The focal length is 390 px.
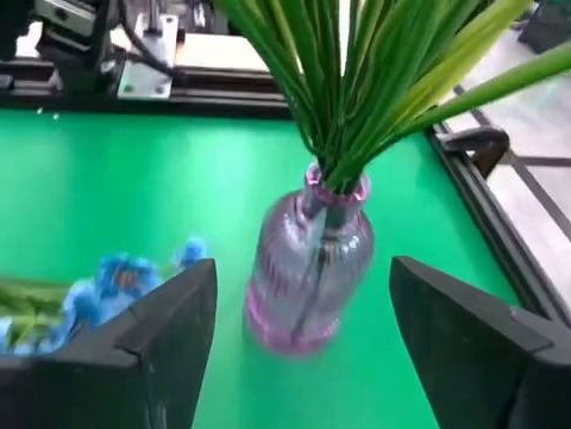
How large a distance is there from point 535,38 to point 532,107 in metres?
0.759

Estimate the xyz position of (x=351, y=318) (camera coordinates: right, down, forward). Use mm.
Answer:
(46, 73, 274)

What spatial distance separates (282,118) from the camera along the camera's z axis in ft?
1.341

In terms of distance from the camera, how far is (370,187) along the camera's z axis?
0.365 m

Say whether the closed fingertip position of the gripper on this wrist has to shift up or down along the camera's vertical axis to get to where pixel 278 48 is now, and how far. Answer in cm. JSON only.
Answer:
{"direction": "up", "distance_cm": 6.9}

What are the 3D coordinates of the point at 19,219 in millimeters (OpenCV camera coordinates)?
(-201, 4, 277)

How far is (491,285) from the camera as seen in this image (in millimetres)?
313

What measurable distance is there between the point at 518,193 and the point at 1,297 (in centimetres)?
197.0

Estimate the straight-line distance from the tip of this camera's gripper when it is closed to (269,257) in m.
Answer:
0.093

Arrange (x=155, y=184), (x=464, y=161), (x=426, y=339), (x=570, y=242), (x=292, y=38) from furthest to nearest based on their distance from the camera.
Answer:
(x=570, y=242)
(x=464, y=161)
(x=155, y=184)
(x=292, y=38)
(x=426, y=339)

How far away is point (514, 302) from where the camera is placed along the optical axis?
0.307 meters

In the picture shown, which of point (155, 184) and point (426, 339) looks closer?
point (426, 339)

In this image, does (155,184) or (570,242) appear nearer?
(155,184)

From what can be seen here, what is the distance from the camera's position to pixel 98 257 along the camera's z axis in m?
0.269

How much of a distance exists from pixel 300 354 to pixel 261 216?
0.118 meters

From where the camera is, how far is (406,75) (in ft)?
0.364

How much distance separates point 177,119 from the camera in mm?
381

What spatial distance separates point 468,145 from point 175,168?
28.7 centimetres

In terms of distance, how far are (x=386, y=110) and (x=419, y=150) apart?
1.019 feet

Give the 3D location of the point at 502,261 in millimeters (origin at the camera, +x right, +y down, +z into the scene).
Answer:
(177, 38, 325)

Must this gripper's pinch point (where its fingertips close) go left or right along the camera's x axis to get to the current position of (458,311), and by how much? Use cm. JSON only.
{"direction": "right", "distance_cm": 2.9}

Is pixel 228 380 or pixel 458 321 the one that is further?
pixel 228 380

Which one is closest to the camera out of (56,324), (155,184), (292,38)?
(292,38)

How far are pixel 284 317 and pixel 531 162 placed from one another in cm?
210.6

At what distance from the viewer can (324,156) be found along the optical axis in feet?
0.499

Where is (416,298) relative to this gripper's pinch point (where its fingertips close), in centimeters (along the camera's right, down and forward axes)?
(2.6, 0.2, -2.0)

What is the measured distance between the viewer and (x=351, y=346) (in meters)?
0.261
